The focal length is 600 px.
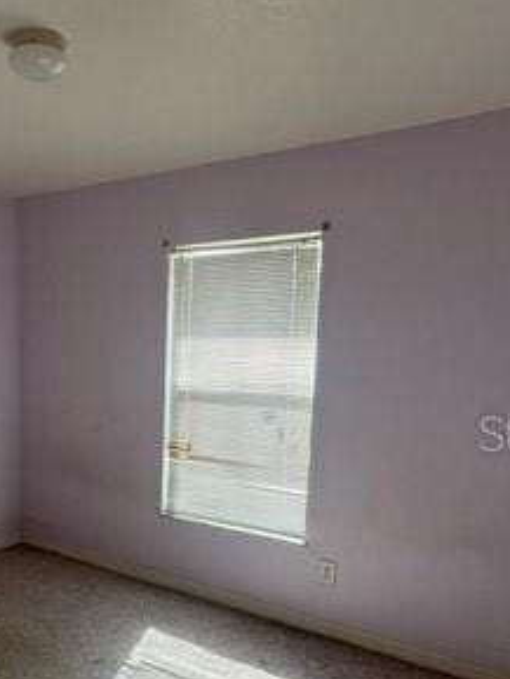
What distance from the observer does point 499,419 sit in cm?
274

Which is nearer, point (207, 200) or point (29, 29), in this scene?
point (29, 29)

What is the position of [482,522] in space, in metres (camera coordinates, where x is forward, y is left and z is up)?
(2.74, -0.95, -0.81)

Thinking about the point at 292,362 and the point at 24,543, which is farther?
the point at 24,543

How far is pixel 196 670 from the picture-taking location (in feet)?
8.16

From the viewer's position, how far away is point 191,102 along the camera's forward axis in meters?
2.57

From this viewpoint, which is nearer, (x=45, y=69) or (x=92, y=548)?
(x=45, y=69)

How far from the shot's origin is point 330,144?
123 inches

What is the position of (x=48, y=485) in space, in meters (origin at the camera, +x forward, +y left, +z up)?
(3.86, 1.42, -1.01)

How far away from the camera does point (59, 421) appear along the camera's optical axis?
382cm

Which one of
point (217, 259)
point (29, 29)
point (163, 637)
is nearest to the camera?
point (29, 29)

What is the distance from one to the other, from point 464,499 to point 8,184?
3033 mm

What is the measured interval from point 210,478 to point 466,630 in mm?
1427

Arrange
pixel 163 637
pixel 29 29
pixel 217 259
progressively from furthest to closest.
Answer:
pixel 217 259 → pixel 163 637 → pixel 29 29

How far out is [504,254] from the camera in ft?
9.07

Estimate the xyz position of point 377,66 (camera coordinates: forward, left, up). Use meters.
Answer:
(2.35, -0.38, 0.90)

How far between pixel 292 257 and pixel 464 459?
1.24 metres

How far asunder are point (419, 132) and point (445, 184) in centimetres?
26

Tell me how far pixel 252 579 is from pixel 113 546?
3.19ft

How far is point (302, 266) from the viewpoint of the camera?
316 centimetres

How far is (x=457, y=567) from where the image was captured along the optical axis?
276 cm

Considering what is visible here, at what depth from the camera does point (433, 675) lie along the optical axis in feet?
8.88

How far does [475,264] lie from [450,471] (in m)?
0.88
